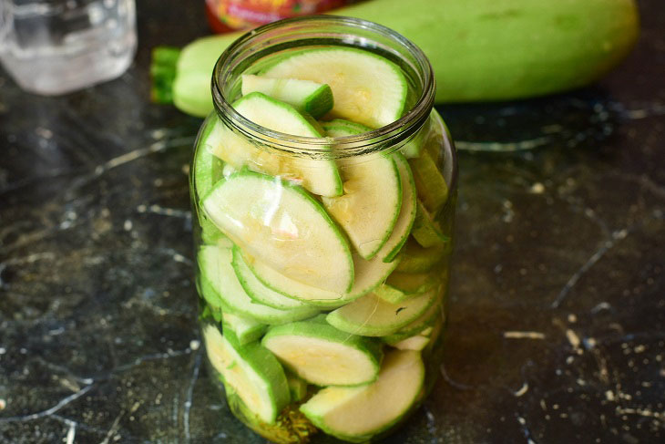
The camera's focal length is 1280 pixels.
How long is the jar rim located at (323, 143) in reality (cm)?
Answer: Roughly 8.6 centimeters
What's the depth to the jar rim located at (323, 143) (cm)?
Answer: Roughly 48.6 centimeters
How long does the zucchini slice with green skin located at (282, 230) measure from end to end (cm)?
Answer: Roughly 6.4 centimeters
From this vantage point, how far off is the zucchini slice with green skin located at (282, 230) (cm)?
Answer: Roughly 50.1 centimeters
